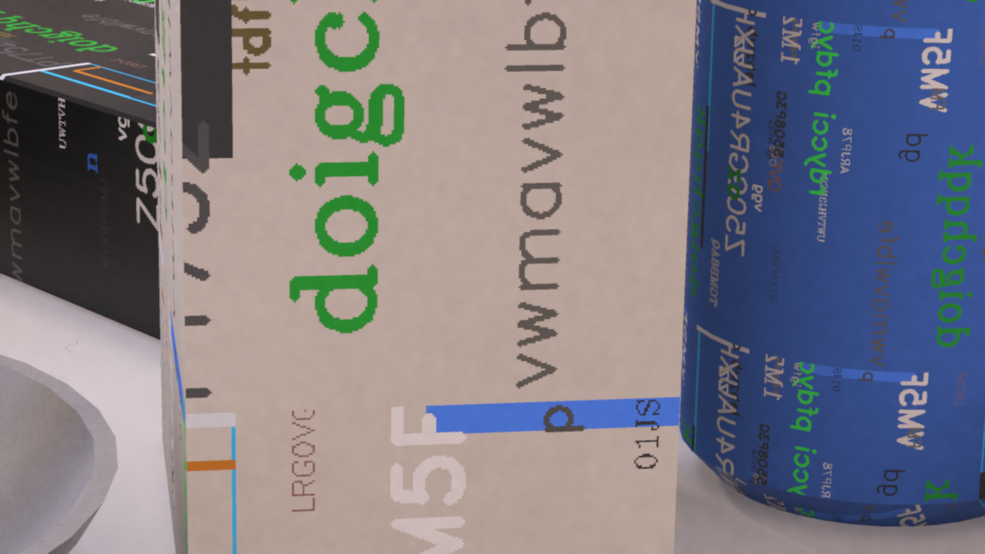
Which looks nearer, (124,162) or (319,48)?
(319,48)

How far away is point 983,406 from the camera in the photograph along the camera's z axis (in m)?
0.39

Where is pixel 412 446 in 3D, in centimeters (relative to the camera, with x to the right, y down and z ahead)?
(-1.0, 2.2, 33.7)

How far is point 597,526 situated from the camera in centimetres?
34.5

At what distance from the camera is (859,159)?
37.8cm

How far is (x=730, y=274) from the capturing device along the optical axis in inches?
15.59

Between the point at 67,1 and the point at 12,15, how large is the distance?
0.02 meters

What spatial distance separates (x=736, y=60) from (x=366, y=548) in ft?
0.33

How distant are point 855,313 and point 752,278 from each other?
0.02 m

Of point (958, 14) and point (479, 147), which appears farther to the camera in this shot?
point (958, 14)

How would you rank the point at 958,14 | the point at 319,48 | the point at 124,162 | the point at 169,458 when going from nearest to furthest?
the point at 319,48, the point at 958,14, the point at 169,458, the point at 124,162

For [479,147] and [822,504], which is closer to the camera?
[479,147]

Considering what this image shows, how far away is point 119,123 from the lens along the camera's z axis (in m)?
0.48

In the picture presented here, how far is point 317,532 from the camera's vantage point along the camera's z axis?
1.110ft

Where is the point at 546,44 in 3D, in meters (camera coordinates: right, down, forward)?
(0.007, -0.029, 0.325)

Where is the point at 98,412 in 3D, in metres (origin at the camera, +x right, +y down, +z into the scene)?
(-0.055, 0.019, 0.359)

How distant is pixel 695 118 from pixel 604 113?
78 millimetres

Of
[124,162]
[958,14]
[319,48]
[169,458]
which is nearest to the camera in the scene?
[319,48]

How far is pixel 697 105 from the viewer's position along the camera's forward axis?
0.40 meters

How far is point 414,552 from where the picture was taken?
341 mm

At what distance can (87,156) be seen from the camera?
1.609 feet

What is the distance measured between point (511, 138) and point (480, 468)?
0.04 meters

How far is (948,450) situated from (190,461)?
0.403ft
